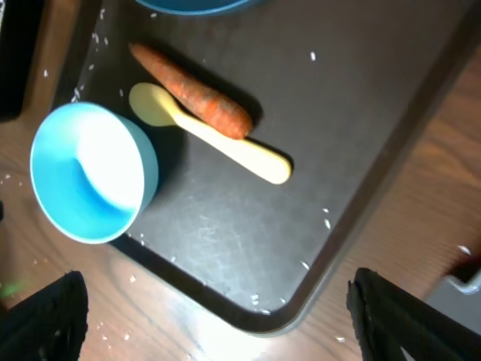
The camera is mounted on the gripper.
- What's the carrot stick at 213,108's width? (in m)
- 0.021 m
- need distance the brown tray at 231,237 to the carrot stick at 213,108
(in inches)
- 4.4 in
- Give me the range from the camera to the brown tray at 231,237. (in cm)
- 28.5 cm
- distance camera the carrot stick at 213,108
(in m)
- 0.247 m
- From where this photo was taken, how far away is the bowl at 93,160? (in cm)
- 32.0 cm
